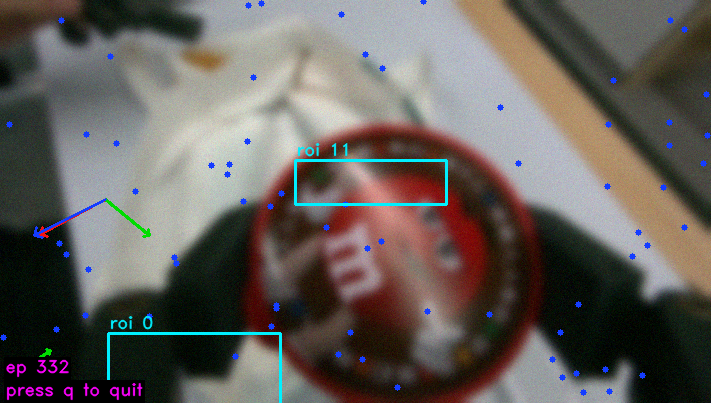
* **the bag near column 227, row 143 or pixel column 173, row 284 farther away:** bag near column 227, row 143
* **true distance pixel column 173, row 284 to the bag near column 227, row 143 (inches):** 11
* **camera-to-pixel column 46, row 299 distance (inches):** 14
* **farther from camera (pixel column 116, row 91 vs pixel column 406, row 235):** pixel column 116, row 91
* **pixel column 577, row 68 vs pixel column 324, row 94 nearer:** pixel column 324, row 94
